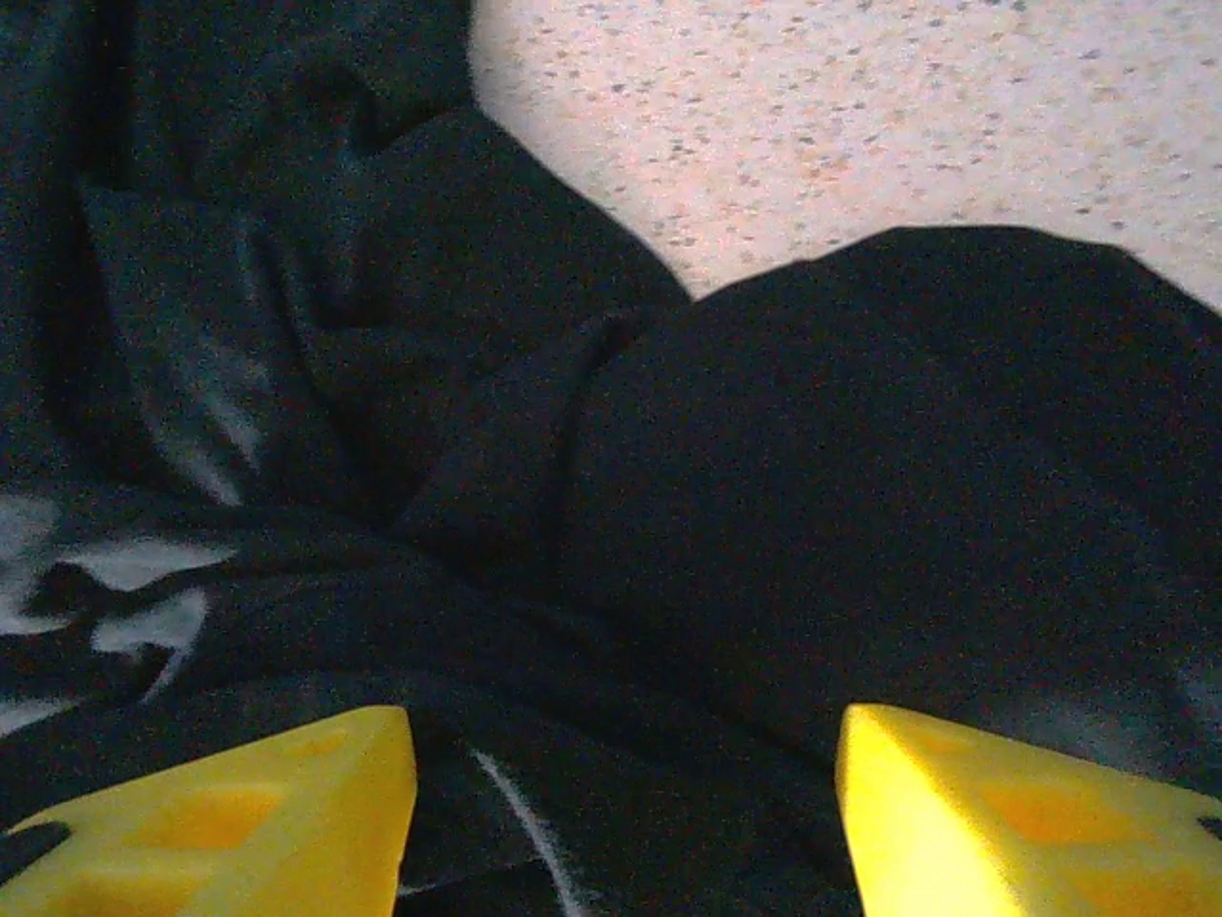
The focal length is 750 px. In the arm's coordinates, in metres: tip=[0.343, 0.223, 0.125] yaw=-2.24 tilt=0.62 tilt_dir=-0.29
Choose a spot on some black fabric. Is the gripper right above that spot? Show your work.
Black fabric: at (375, 428)
Going straight down, the gripper lands at: (710, 661)
Error right in the picture ≈ -0.090 m
Error up in the picture ≈ 0.058 m
Picture right, in the arm's axes = (cos(yaw), sin(yaw)) = (cos(-2.24), sin(-2.24)) = (-0.620, -0.784)
Picture up, in the arm's axes = (-sin(yaw), cos(yaw)) = (0.784, -0.620)
Move = error right · picture right + error up · picture up = -0.090 · (-0.620, -0.784) + 0.058 · (0.784, -0.620) = (0.101, 0.035) m
Goal = tip + move = (0.343, 0.223) + (0.101, 0.035) = (0.444, 0.258) m
Distance to move = √(0.101² + 0.035²) = 0.107 m
Lined up (within 0.02 m)? 0.107 ≥ 0.02, so no
